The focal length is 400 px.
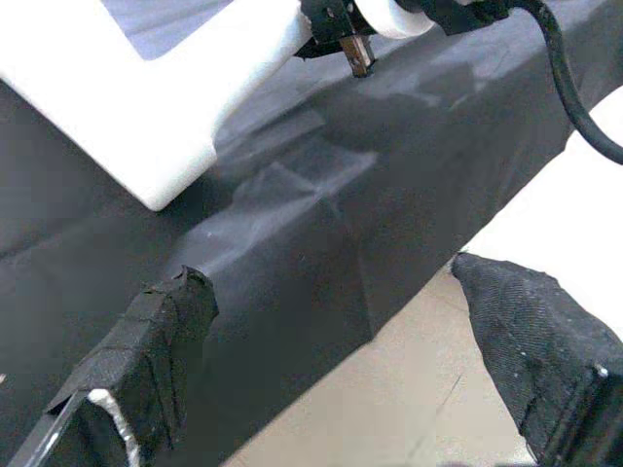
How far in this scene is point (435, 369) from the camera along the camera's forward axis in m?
0.79

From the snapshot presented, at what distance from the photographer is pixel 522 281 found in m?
0.08

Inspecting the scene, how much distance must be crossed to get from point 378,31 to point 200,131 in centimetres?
10.4

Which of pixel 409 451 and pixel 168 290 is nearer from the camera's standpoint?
pixel 168 290

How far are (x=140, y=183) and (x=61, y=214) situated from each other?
0.179ft

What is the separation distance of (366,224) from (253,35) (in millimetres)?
120

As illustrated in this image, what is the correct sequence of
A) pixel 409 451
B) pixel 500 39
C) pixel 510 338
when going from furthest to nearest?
pixel 409 451
pixel 500 39
pixel 510 338

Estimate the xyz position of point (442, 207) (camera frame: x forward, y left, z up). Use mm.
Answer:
(280, -92, 17)

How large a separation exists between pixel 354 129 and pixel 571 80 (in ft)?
0.40

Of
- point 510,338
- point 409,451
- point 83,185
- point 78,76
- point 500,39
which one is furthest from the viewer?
point 409,451

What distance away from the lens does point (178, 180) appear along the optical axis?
22.1 centimetres

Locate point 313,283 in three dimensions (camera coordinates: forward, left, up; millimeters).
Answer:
(222, -1, -29)

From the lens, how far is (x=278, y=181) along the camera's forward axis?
23.5 centimetres

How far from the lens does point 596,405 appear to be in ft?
0.20

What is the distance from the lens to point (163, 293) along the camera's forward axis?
0.275ft

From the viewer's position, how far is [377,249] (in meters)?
0.25

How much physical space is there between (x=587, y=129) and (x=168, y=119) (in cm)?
19.4

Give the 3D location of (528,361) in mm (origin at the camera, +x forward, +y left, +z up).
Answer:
(75, -41, -24)

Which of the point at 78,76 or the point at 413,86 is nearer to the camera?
the point at 78,76

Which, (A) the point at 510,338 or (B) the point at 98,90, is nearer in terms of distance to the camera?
(A) the point at 510,338

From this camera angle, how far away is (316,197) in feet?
0.73

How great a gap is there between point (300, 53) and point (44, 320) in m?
0.20

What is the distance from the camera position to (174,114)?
0.677 feet
